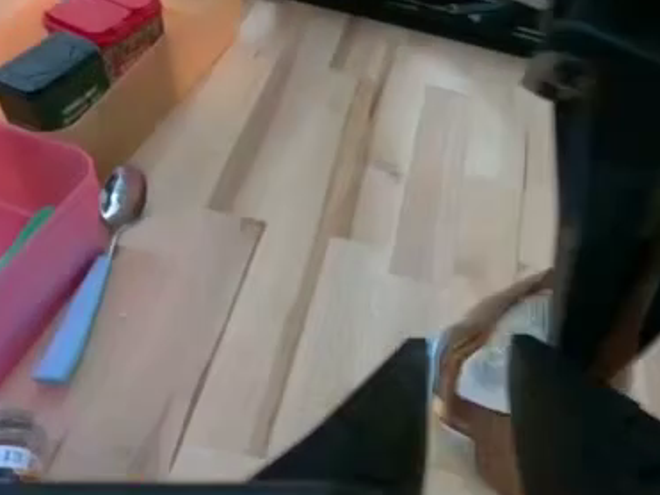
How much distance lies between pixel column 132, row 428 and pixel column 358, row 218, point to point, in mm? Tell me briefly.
The distance of pixel column 132, row 428 from pixel column 358, row 218 is about 195 millimetres.
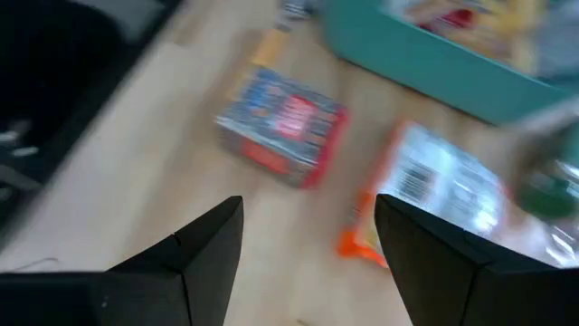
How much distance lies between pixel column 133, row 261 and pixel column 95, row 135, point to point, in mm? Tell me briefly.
The distance of pixel column 133, row 261 from pixel column 95, row 135 is about 207 millimetres.
